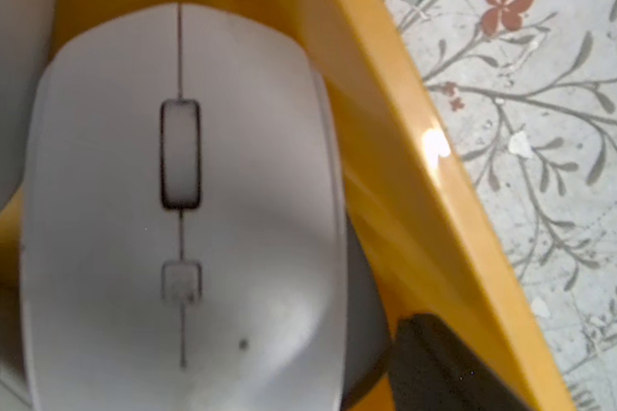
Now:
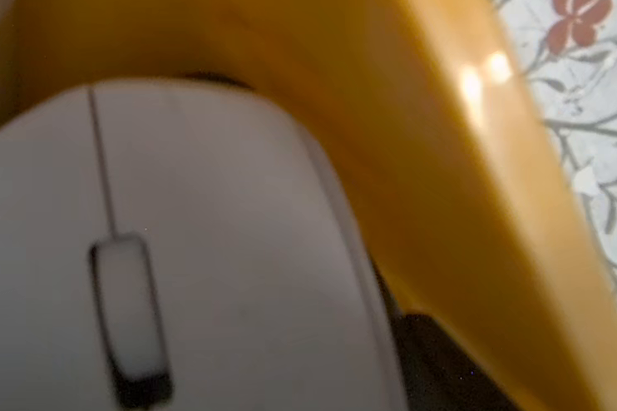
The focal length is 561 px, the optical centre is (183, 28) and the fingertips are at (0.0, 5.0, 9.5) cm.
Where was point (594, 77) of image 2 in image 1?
[522, 57]
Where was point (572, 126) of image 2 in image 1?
[506, 96]
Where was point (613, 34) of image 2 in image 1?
[536, 22]
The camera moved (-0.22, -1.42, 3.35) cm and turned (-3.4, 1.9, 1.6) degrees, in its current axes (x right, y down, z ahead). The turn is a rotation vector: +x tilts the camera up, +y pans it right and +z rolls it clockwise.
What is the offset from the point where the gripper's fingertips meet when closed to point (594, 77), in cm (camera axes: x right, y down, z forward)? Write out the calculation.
Match in image 1: (522, 57)
Lens distortion: small
With the camera's turn undone = (522, 57) rotated by (3.4, -1.9, -1.6) degrees = (497, 14)
Disparity in x = 497 - 594 = -97 px
Pixels from centre = 497 - 183 = 314 px
Depth = (focal length * move right - pixels from centre * move ahead) / disparity = (561 * (-0.22) - 314 * 3.35) / (-97) = (-123.42 - 1051.9) / (-97) = -1175.32 / (-97) = 12.1 cm
Right of the camera = (x - centre x) * depth / focal length = (594 - 183) * 12.1 / 561 = 8.9 cm
Down from the camera = (y - centre y) * depth / focal length = (77 - 28) * 12.1 / 561 = 1.1 cm
Offset = (right, down, depth) - fingertips = (8.9, 1.1, 12.1) - (0.0, 5.0, 9.5) = (8.9, -3.9, 2.6) cm
Would closing now pinch that exact spot? no
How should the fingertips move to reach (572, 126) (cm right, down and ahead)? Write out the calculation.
Match in image 1: (506, 96)
Lens distortion: small
With the camera's turn undone = (506, 96) rotated by (3.4, -1.9, -1.6) degrees = (481, 53)
Disparity in x = 481 - 572 = -91 px
Pixels from centre = 481 - 183 = 298 px
Depth = (focal length * move right - pixels from centre * move ahead) / disparity = (561 * (-0.22) - 298 * 3.35) / (-91) = (-123.42 - 998.3) / (-91) = -1121.72 / (-91) = 12.3 cm
Right of the camera: about 8.6 cm
Down from the camera: about 2.0 cm
Offset = (right, down, depth) - fingertips = (8.6, 2.0, 12.3) - (0.0, 5.0, 9.5) = (8.6, -3.0, 2.8) cm
Would closing now pinch that exact spot? no
